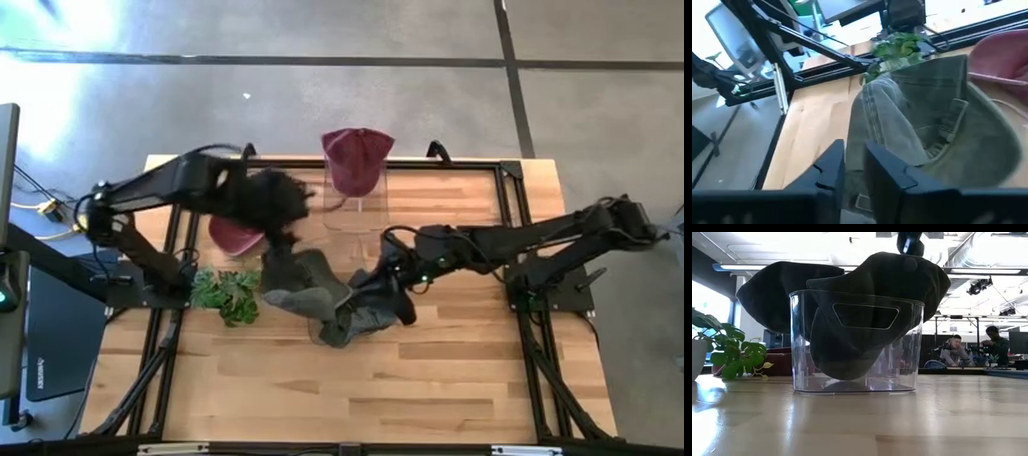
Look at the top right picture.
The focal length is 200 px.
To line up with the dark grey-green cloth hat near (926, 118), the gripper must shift right.
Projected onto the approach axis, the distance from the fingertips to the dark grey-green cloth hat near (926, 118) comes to 6 in.
